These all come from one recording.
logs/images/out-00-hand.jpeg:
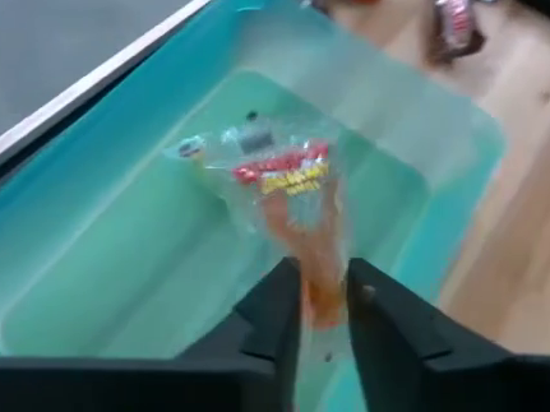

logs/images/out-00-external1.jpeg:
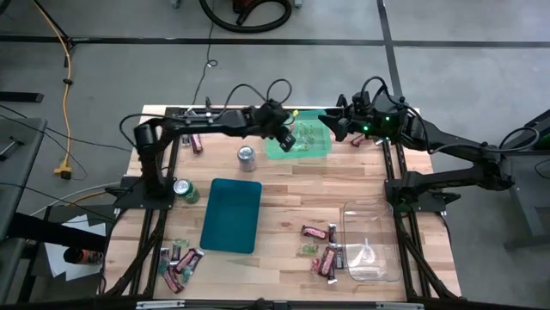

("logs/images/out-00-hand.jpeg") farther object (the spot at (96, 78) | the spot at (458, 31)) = spot at (458, 31)
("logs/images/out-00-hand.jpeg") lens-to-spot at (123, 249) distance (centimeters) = 24
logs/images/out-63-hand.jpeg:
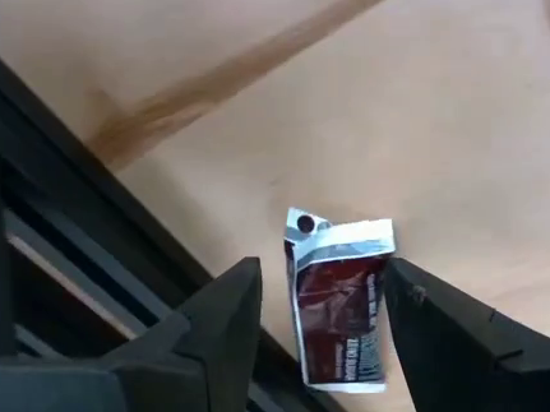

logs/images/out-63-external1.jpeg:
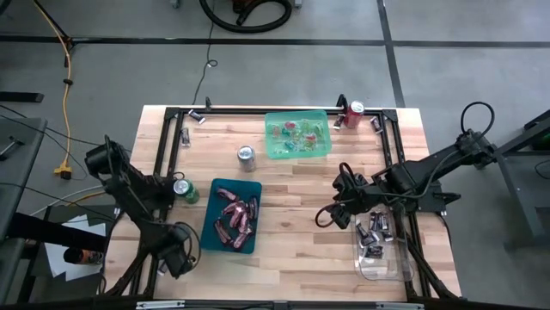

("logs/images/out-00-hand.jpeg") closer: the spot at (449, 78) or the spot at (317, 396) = spot at (317, 396)
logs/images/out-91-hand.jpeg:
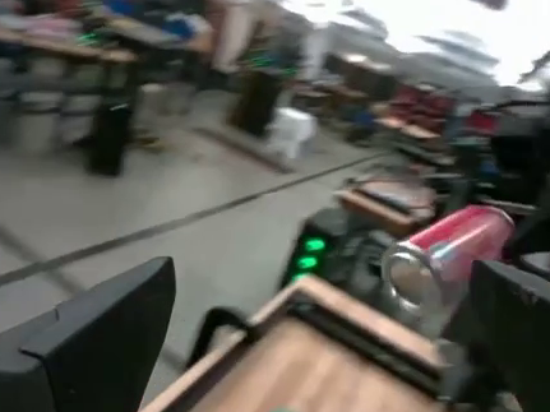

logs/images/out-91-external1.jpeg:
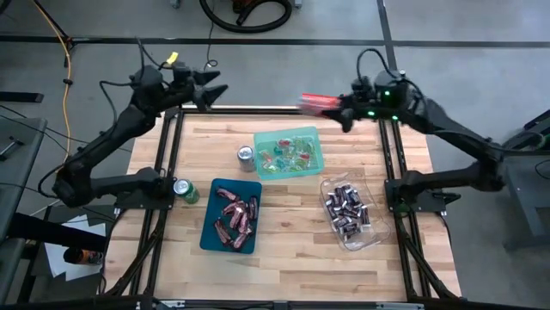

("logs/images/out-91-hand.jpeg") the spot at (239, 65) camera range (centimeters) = 561
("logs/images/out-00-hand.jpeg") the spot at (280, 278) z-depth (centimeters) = 9
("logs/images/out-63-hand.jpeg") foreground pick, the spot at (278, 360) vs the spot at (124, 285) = spot at (124, 285)
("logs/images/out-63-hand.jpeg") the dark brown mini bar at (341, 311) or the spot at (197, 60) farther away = dark brown mini bar at (341, 311)
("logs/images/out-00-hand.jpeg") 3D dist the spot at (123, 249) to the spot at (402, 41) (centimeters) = 27
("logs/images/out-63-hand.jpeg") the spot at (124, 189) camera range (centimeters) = 12
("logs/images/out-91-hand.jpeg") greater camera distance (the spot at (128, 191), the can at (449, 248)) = spot at (128, 191)
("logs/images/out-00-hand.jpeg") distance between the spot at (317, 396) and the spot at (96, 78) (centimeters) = 24
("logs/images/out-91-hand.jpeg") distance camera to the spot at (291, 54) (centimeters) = 549
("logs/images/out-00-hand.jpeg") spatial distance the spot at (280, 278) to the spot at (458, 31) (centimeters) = 32
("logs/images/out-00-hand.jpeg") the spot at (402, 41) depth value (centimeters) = 34
